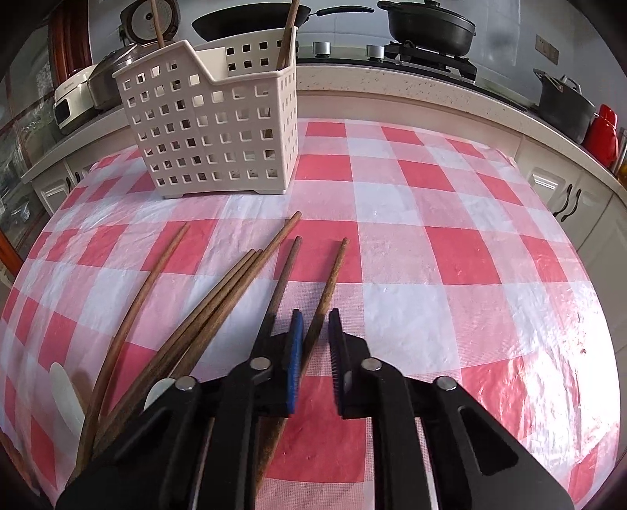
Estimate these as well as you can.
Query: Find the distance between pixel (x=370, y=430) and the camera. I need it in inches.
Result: The depth is 3.7 inches.
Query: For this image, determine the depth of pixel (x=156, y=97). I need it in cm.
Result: Approximately 12.8 centimetres.
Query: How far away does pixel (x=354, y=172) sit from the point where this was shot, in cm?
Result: I'd estimate 23.4 centimetres.
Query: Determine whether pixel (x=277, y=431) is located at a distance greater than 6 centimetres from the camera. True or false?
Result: true
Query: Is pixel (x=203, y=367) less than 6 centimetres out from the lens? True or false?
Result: false
